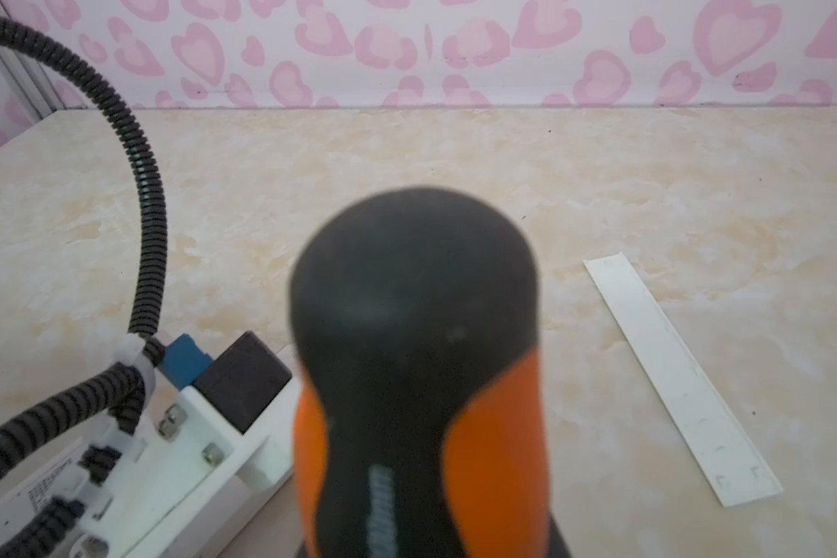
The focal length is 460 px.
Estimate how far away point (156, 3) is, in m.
0.565
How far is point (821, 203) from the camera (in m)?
0.339
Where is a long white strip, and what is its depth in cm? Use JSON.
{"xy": [682, 377], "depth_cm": 25.4}
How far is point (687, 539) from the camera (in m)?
0.201
